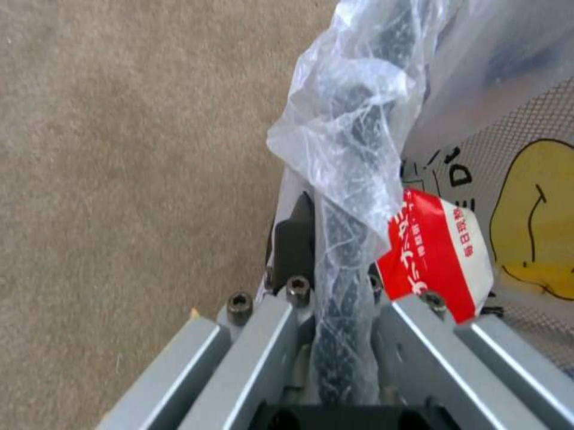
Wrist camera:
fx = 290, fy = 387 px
Estimate depth: the yellow wrapper near 537,232. (in mm) Number only. 202
What depth would a depth sensor at the camera report for point 185,358? (in mm) Number only. 74
Depth estimate for point 558,388, please. (in mm) Number only. 65
